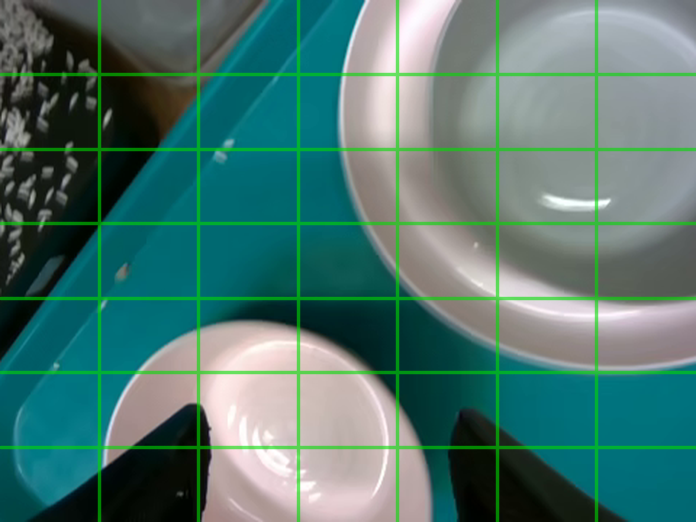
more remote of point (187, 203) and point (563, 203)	point (187, 203)
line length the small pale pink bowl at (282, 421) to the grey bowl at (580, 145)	7in
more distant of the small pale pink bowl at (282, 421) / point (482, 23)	the small pale pink bowl at (282, 421)
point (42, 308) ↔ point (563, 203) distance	9in
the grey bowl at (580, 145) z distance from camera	7in
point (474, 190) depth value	7in
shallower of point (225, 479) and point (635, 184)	point (635, 184)
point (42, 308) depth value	8in
